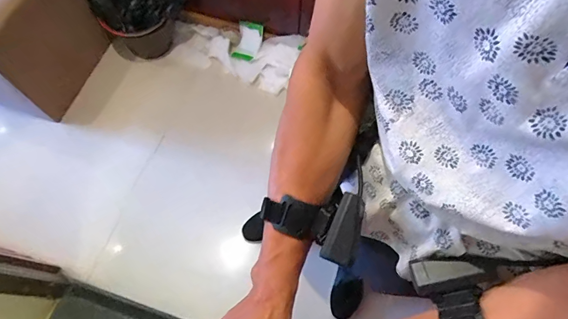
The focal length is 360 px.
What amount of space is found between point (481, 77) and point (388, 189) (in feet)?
0.527

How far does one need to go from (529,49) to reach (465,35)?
3.9 centimetres

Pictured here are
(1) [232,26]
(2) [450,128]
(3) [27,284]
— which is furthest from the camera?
(1) [232,26]

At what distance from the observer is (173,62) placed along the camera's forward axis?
1590 millimetres

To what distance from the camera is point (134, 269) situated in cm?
142.0

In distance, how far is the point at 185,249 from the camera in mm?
1528

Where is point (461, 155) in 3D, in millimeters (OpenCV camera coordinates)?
(134, -3, 275)

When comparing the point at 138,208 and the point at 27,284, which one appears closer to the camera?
the point at 27,284

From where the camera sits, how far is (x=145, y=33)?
1.442 meters

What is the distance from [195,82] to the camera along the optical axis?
1.561 meters

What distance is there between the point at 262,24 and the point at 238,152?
21.81 inches

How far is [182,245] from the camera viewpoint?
4.993 ft

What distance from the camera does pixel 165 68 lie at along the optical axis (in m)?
1.570

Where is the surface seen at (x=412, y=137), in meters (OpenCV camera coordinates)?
(0.104, -0.018, 0.294)

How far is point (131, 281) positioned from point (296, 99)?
1.333 metres

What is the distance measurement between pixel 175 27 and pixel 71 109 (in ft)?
1.864

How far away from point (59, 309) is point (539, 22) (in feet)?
4.471

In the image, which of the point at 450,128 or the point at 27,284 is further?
the point at 27,284

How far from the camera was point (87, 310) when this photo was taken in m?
1.155

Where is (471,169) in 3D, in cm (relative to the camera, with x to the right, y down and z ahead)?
(14.1, 0.8, 27.2)

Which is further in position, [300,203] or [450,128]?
[300,203]

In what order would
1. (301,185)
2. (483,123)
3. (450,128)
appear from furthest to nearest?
(301,185) → (450,128) → (483,123)

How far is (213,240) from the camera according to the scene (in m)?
1.583
